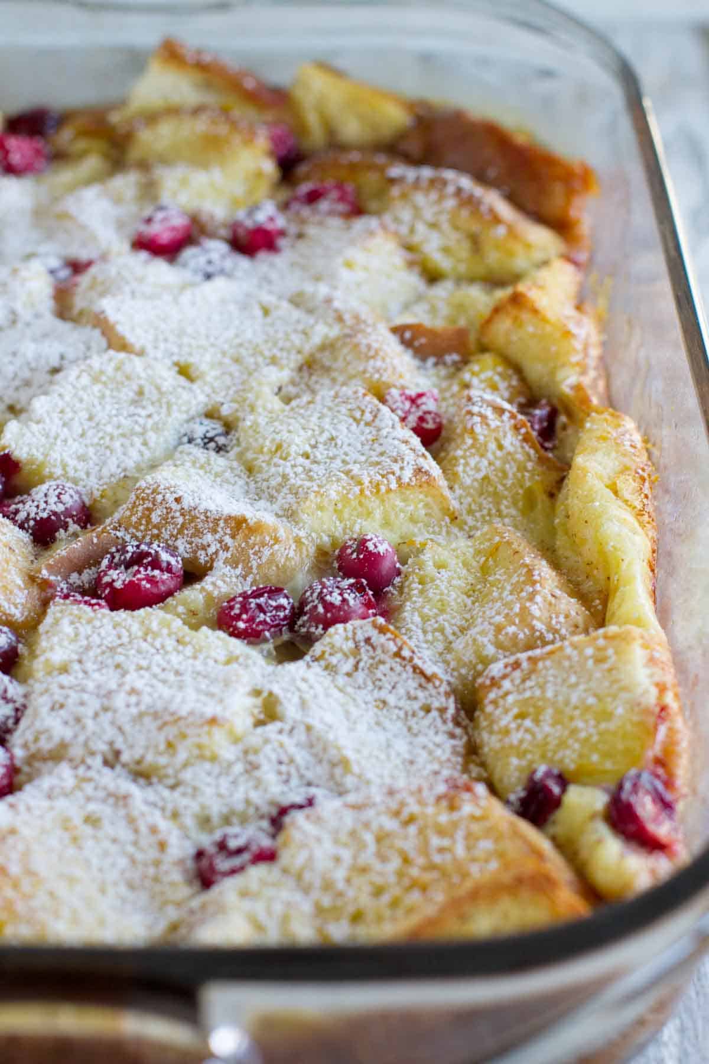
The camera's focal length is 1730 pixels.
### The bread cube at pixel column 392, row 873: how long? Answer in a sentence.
At full length, the bread cube at pixel column 392, row 873 measures close to 5.7 centimetres.

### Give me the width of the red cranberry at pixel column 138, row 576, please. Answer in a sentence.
The red cranberry at pixel column 138, row 576 measures 1.6 centimetres across.

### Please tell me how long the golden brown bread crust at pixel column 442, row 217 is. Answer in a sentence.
A ruler laid along the golden brown bread crust at pixel column 442, row 217 would read about 5.9 centimetres.

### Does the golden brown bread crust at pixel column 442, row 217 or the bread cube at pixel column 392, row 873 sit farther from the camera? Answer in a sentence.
Between the golden brown bread crust at pixel column 442, row 217 and the bread cube at pixel column 392, row 873, the more distant from the lens is the golden brown bread crust.

